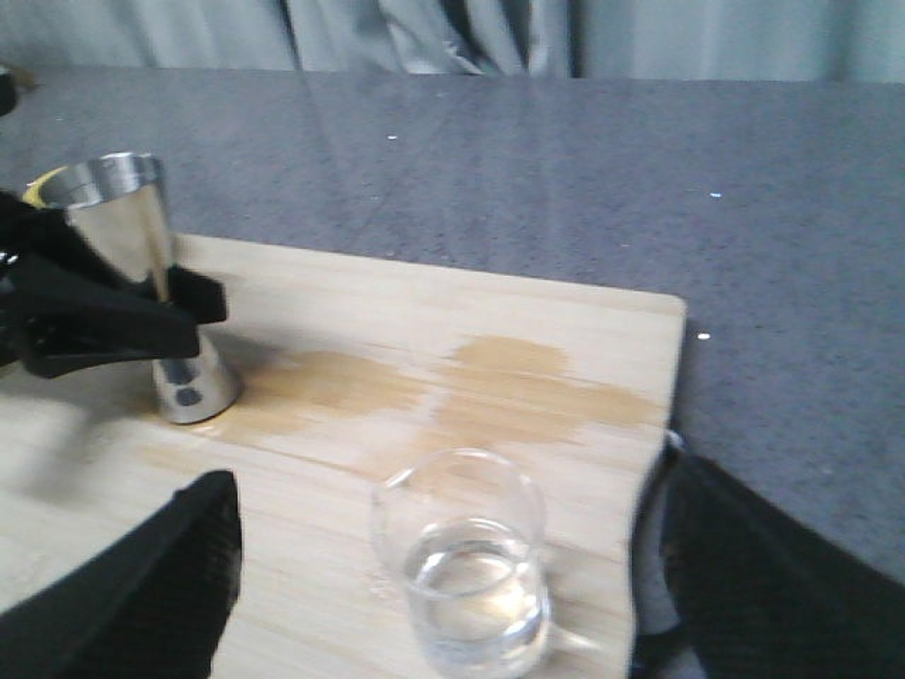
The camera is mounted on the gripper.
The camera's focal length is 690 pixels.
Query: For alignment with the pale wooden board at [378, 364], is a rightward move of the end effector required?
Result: No.
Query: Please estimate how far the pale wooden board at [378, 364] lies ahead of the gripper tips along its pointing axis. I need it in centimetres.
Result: 21.0 cm.
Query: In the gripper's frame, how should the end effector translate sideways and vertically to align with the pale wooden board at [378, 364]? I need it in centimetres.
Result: 3.6 cm to the left and 6.5 cm down.
